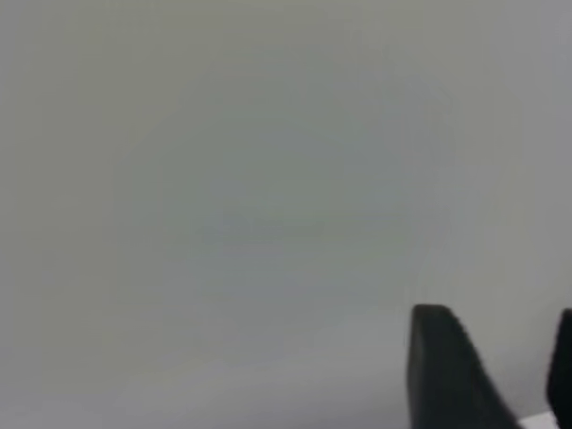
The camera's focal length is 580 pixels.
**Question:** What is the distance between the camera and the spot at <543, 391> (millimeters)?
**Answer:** 818 mm

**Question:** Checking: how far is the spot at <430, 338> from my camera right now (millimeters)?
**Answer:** 109 mm

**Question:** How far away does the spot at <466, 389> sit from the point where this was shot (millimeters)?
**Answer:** 89 mm

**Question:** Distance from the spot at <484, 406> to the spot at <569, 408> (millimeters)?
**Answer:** 45 mm

